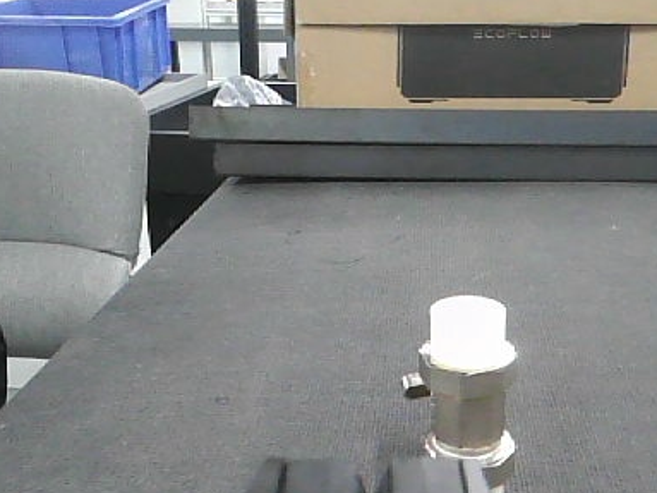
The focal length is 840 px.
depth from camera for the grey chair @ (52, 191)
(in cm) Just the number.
119.1
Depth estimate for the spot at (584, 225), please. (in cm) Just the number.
72.5
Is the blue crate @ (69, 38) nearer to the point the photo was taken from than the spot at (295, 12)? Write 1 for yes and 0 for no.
0
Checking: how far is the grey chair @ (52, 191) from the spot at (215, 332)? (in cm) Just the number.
72.9
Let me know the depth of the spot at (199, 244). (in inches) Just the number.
28.2
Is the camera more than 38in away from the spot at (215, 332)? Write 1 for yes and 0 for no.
0
